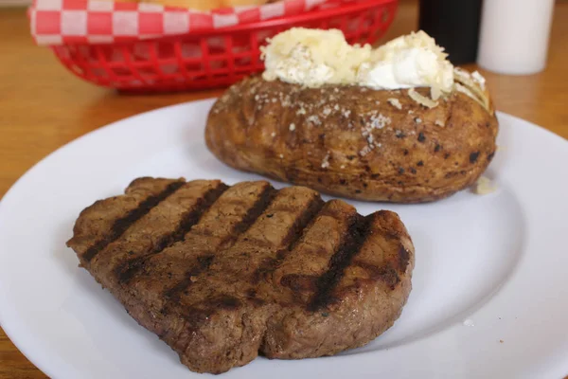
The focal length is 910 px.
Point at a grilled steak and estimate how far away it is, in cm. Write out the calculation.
Position in the image: (246, 269)
Opposite edges: (67, 243), (408, 289)
Span in the image = √((408 − 67)² + (289 − 243)²) = 344 px
Real span ≈ 13.3 cm
Depth = focal length × real span ÷ span in the image = 910 × 13.3 ÷ 344 = 35.2 cm
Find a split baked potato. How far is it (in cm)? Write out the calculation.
Position in the image: (356, 138)
Opposite edges: (205, 130), (495, 147)
Span in the image = √((495 − 205)² + (147 − 130)²) = 290 px
Real span ≈ 13.7 cm
Depth = focal length × real span ÷ span in the image = 910 × 13.7 ÷ 290 = 43.0 cm
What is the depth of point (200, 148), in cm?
49.0
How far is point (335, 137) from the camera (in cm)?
42.9
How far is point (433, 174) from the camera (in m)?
0.422
